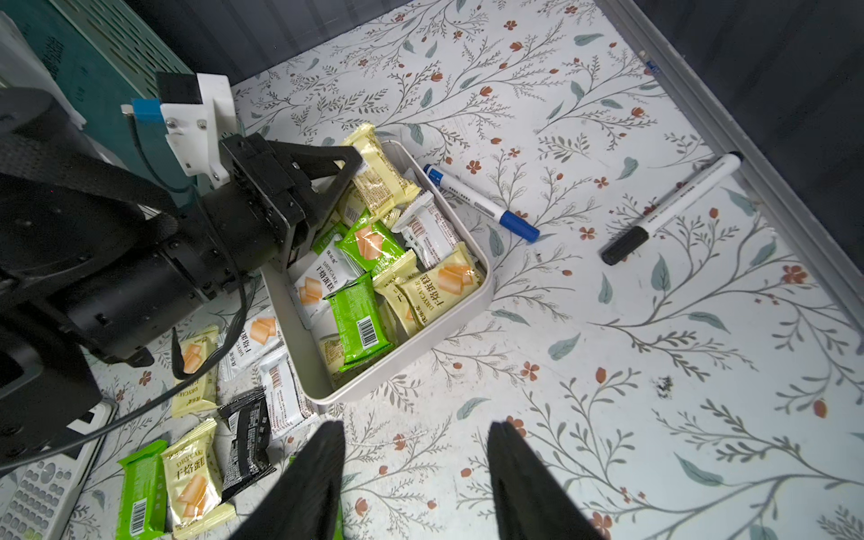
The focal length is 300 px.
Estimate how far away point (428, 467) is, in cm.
25.7
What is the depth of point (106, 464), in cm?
33.3
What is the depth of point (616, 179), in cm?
30.1
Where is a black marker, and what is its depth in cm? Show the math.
Pixel: (669, 214)
Edges: (602, 260), (741, 152)
Size in the image = √((741 − 602)² + (260 − 152)²) = 176 px
Physical size ≈ 15.0 cm
Distance = focal length × physical size ÷ size in the image = 300 × 15.0 ÷ 176 = 25.6 cm
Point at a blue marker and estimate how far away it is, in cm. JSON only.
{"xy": [482, 201], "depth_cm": 31.2}
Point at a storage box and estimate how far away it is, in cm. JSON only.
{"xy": [385, 366], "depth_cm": 25.3}
